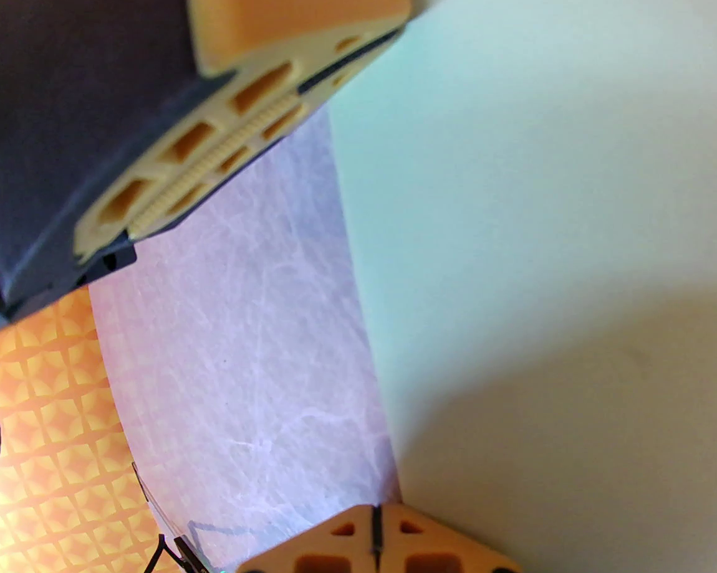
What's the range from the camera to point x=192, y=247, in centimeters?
14.4 centimeters
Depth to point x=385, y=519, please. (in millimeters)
77 millimeters
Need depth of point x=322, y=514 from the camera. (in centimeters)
11.6 centimeters
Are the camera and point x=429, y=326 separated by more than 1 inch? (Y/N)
Y
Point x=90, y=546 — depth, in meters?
0.475 meters
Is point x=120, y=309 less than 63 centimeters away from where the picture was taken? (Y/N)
Y
